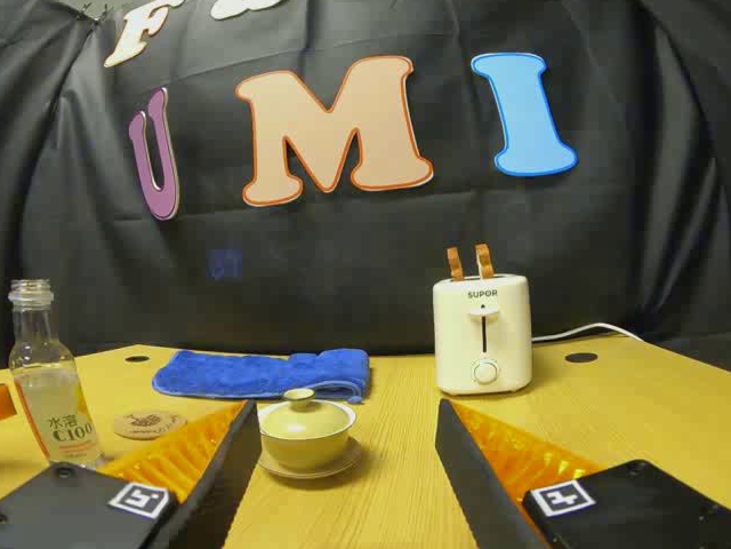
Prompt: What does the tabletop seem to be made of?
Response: Wood or wood-look laminate.

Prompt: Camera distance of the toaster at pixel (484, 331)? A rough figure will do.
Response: 44 centimetres

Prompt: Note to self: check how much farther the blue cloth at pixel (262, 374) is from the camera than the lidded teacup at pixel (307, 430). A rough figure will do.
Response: 27 centimetres

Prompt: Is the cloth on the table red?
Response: No, it's blue.

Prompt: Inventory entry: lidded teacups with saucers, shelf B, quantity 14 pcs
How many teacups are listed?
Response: 14 pcs

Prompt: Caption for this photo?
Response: A gripper reaches toward a lidded teacup on a wooden table, with a toaster and a blue cloth nearby.

